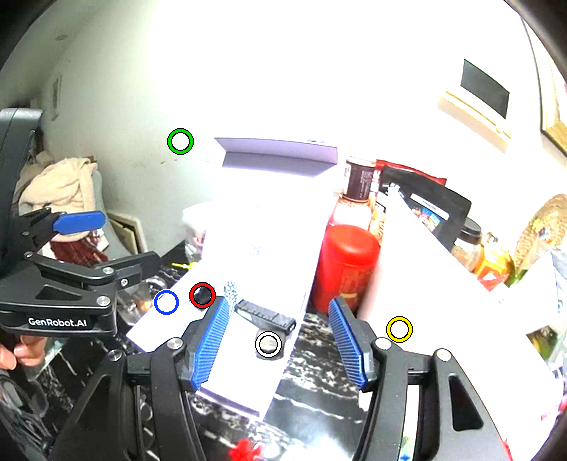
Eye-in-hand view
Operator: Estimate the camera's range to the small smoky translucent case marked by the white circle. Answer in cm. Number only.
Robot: 29.1
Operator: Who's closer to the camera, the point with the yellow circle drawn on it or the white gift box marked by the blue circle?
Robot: point with the yellow circle drawn on it
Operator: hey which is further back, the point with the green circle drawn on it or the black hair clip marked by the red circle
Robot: point with the green circle drawn on it
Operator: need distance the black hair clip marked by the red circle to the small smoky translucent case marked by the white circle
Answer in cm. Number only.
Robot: 16.2
